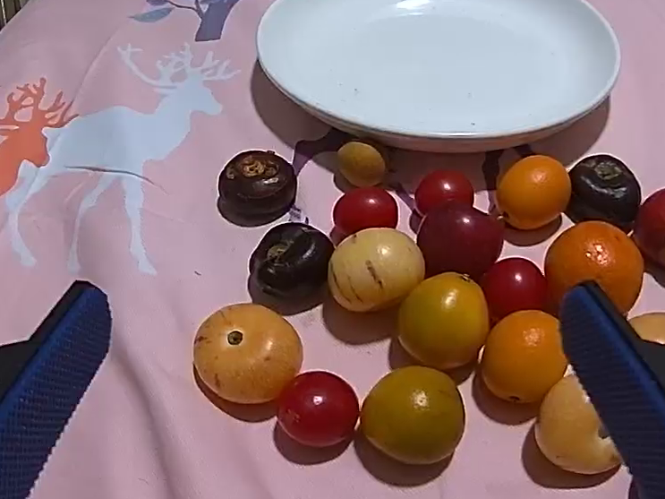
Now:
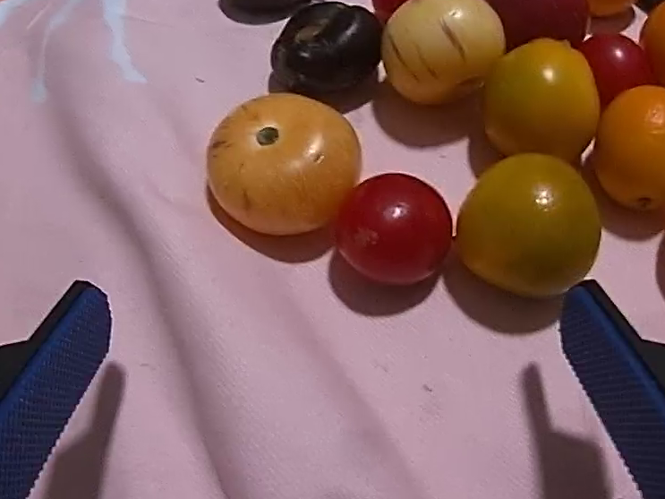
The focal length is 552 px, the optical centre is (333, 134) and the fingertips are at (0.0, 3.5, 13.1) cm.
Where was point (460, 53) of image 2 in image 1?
[380, 285]
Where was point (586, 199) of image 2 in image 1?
[458, 400]
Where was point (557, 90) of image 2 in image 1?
[450, 316]
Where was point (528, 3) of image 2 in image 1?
[449, 236]
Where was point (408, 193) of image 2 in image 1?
[328, 387]
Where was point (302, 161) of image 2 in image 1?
[256, 360]
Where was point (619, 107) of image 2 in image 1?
[504, 327]
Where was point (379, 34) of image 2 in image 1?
[327, 260]
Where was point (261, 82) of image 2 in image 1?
[242, 282]
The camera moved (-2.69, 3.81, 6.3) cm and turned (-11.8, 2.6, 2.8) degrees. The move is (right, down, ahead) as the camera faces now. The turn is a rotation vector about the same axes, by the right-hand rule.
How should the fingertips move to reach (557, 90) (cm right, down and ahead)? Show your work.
Match in image 1: (450, 316)
Lens distortion: large, but it has little effect on this depth
Corrected for the turn = (450, 316) rotated by (11.8, -2.6, -2.8) degrees = (425, 190)
Shift in x = 425 − 557 = -132 px
Pixels from centre = 425 − 333 = 92 px
Depth = (focal length × move right − pixels from centre × move ahead) / shift = (552 × (-2.69) − 92 × 6.3) / (-132) = (-1484.88 − 579.6) / (-132) = -2064.48 / (-132) = 15.6 cm
Right of the camera ≈ 6.7 cm
Down from the camera ≈ -1.3 cm
From the fingertips = (right, down, depth) − fingertips = (6.7, -1.3, 15.6) − (0.0, 3.5, 13.1) = (6.7, -4.8, 2.5) cm
Between the fingers? no
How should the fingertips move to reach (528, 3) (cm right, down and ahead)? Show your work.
Match in image 1: (449, 236)
Lens distortion: too large to triangulate
Estimated depth ≈ 17.7 cm
Right of the camera ≈ 6.7 cm
Down from the camera ≈ -4.5 cm
From the fingertips = (right, down, depth) − fingertips = (6.7, -4.5, 17.7) − (0.0, 3.5, 13.1) = (6.7, -8.0, 4.6) cm
Between the fingers? no
